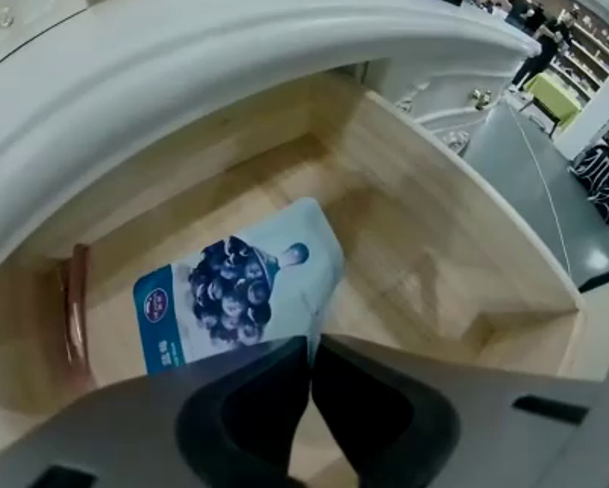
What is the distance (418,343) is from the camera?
0.491 feet

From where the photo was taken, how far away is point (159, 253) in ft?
0.526

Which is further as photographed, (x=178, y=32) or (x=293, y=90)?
(x=293, y=90)

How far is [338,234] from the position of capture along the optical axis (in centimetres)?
17.8

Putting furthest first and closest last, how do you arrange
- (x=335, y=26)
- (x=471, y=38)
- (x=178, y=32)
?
1. (x=471, y=38)
2. (x=335, y=26)
3. (x=178, y=32)

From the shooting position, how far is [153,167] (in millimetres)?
148

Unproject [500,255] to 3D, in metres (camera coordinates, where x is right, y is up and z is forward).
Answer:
(0.121, -0.009, 0.117)

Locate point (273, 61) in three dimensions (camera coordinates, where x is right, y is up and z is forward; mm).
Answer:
(-12, 67, 69)

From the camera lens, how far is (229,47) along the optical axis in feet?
0.187

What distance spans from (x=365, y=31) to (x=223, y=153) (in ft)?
0.461

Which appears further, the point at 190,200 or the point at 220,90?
the point at 190,200

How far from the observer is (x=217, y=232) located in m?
0.171

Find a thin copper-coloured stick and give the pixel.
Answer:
[74,317]

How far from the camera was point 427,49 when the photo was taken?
0.378 feet

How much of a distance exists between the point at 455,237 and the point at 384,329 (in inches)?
3.17

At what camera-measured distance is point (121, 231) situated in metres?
0.163

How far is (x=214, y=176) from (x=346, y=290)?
14.6 cm

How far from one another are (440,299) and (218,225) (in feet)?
0.593
